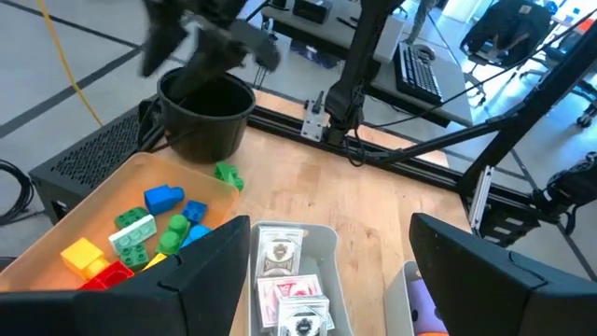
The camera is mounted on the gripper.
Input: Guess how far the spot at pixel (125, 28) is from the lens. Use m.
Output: 2.7
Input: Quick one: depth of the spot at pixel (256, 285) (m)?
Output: 0.4
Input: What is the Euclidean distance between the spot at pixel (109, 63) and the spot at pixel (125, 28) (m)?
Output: 0.7
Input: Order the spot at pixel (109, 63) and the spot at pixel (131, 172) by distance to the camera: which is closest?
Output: spot at pixel (131, 172)
